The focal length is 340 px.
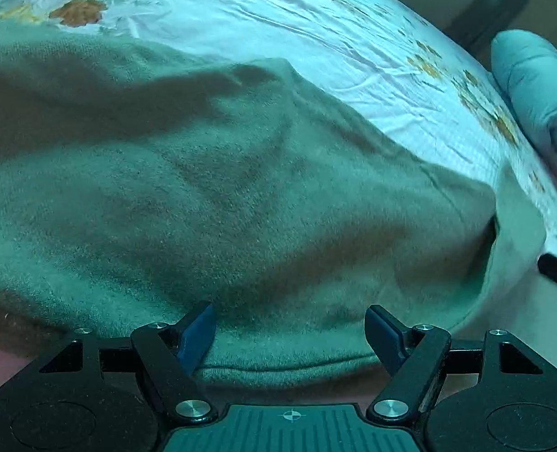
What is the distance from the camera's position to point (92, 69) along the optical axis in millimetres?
164

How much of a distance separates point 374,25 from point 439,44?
0.423 metres

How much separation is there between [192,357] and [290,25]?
1.297ft

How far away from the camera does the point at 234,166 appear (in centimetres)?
19.4

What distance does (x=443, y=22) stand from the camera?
1.368 m

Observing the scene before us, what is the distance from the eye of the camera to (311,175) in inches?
8.65

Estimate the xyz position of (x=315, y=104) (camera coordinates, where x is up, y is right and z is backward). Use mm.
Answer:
(99, 29, -263)

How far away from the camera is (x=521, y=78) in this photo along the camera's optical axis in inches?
32.08

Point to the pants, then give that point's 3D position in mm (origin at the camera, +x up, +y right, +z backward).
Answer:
(211, 198), at (15, -36, -178)

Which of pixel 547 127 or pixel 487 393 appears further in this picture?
pixel 547 127

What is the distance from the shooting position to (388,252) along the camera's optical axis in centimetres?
22.0

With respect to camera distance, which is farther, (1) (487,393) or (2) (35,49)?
(2) (35,49)

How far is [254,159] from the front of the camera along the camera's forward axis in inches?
8.00

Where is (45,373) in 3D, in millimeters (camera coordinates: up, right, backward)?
(-36, -58, -63)

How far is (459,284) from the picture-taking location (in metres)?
0.250

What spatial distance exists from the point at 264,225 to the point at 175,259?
0.179ft

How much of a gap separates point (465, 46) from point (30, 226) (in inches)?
72.99

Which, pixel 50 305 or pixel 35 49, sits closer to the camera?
pixel 50 305
